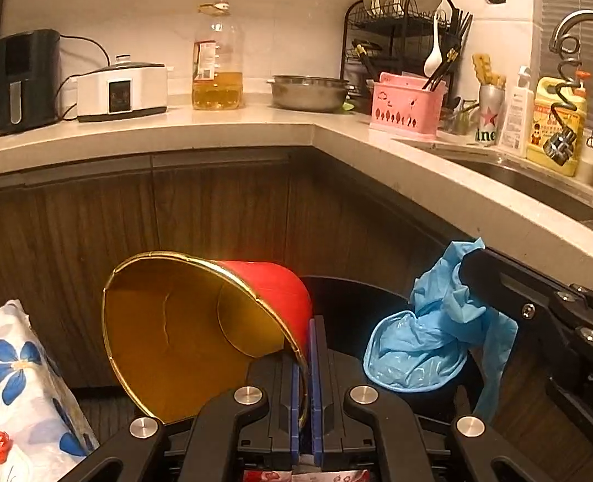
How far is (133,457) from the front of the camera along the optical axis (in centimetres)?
5.5

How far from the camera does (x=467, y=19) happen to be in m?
0.828

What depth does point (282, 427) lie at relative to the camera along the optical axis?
7.2 cm

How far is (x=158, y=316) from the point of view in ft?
0.445

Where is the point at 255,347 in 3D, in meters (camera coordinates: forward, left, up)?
(0.146, 0.018, -0.047)

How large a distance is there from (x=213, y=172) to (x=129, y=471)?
0.674 meters

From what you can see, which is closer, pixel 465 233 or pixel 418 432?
pixel 418 432

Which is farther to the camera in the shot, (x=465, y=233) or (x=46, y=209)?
(x=46, y=209)

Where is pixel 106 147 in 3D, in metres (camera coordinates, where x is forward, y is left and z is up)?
(0.559, 0.361, 0.178)

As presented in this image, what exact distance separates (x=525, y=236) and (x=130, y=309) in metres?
0.306

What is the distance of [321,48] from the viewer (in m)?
1.152

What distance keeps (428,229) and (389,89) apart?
1.335ft

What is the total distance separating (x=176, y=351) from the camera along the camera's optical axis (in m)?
0.139

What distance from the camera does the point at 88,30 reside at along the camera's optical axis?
0.824 m

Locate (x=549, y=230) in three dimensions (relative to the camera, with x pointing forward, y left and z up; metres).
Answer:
(0.233, -0.215, 0.010)

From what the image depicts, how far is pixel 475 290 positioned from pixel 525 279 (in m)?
0.022

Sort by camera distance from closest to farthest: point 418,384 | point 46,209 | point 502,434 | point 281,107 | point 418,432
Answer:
point 418,432, point 418,384, point 502,434, point 46,209, point 281,107

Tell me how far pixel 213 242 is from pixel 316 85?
584 millimetres

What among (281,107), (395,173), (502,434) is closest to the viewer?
(502,434)

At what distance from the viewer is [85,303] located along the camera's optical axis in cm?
69.2

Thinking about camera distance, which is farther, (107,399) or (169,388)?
(107,399)

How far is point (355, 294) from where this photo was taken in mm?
304

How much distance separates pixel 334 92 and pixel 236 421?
1.069 meters
